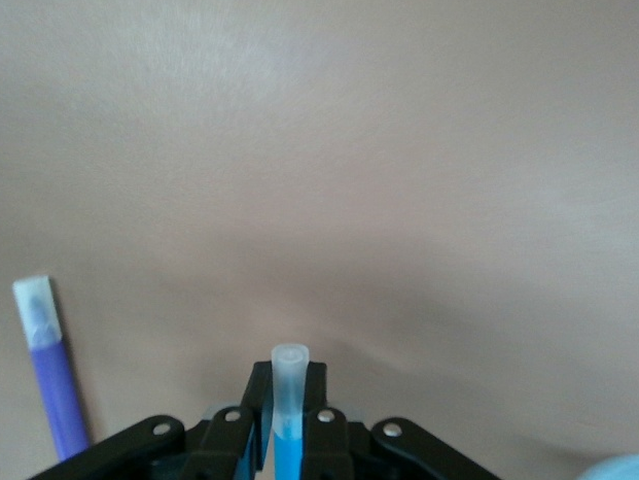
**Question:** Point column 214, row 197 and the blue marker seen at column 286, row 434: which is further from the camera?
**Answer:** point column 214, row 197

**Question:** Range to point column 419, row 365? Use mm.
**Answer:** 222

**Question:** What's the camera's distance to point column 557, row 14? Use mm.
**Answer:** 190

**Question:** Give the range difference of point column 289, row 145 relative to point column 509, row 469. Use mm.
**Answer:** -35

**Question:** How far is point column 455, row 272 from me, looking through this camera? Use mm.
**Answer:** 213

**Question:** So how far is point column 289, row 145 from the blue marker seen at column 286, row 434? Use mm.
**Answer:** 131

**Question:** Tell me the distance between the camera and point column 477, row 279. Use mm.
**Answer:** 213

